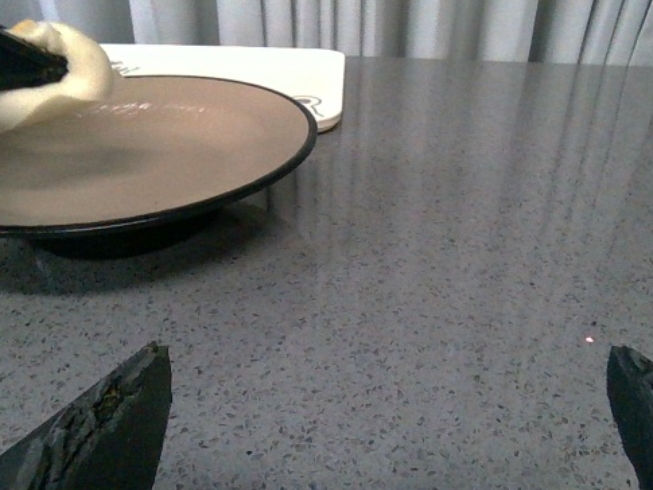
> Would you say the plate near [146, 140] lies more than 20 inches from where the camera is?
no
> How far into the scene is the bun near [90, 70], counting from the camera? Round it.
10 inches
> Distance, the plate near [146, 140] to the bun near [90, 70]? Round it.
4 inches
